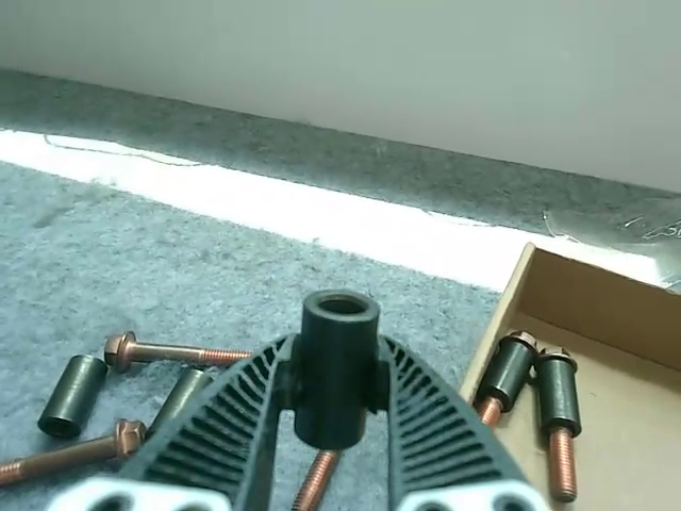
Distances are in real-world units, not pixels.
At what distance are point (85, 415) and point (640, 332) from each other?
28.1cm

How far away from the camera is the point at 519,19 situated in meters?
0.381

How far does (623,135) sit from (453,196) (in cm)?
15.7

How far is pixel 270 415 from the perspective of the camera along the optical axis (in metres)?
0.098

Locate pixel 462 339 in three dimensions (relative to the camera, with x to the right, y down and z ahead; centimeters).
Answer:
(6.3, 4.8, 27.6)

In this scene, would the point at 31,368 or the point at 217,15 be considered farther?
the point at 217,15

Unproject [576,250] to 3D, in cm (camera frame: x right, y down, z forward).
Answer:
(16.1, -0.4, 34.7)

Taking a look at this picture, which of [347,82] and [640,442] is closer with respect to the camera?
[640,442]

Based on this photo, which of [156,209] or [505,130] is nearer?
[156,209]

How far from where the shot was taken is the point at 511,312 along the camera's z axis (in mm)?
254

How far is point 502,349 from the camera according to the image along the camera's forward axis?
0.250 metres

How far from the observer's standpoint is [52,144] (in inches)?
16.61

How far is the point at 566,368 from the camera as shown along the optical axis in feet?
0.785

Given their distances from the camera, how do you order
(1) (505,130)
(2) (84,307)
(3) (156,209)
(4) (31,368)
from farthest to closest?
(1) (505,130), (3) (156,209), (2) (84,307), (4) (31,368)

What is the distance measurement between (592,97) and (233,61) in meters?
0.329

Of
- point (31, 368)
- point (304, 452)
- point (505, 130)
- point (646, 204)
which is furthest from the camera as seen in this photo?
point (505, 130)

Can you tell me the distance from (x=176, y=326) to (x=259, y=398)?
19.0 centimetres

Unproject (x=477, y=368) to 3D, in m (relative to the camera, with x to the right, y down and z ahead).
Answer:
(0.051, 0.046, 0.196)

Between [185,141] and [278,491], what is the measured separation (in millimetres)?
337

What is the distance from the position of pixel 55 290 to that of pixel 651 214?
1.417 ft

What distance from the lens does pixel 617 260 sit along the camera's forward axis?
1.117ft

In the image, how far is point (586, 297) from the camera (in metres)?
0.264

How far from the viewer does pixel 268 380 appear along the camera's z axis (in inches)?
4.13
